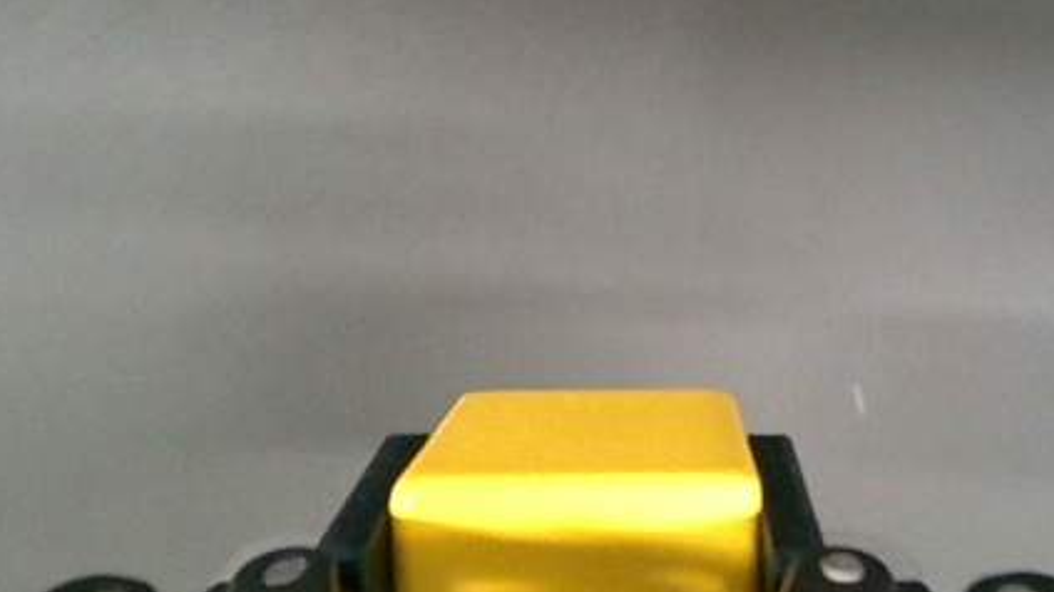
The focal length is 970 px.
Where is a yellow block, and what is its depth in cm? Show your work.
Position in the image: (570, 526)
Endpoints: (396, 570), (756, 570)
Span in pixels = 756 − 396 = 360 px
Actual span ≈ 4.8 cm
Distance from the camera = focal length × actual span / span in pixels = 970 × 4.8 / 360 = 12.9 cm
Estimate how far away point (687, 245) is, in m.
0.326
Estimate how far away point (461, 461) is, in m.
0.135
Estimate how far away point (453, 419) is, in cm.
15.4
